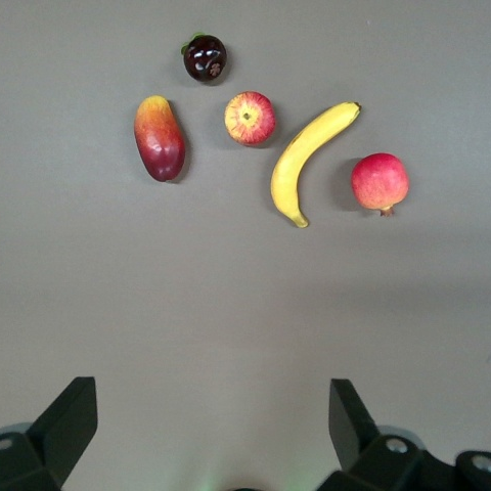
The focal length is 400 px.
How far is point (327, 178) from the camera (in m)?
0.60
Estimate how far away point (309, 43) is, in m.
0.57
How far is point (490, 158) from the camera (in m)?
0.57
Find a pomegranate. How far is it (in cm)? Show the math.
Location: (378, 178)
Opposite edges: (361, 205), (398, 158)
Size in the image = √((398 - 361)² + (205 - 158)²) = 60 px
Actual size ≈ 7.7 cm
Distance = focal length × actual size / size in the image = 400 × 7.7 / 60 = 51.3 cm
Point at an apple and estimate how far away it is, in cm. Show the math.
Location: (249, 112)
Opposite edges: (241, 93), (257, 143)
Size in the image = √((257 - 241)² + (143 - 93)²) = 52 px
Actual size ≈ 7.0 cm
Distance = focal length × actual size / size in the image = 400 × 7.0 / 52 = 53.8 cm
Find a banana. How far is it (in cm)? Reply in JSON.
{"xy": [340, 117], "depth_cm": 54.9}
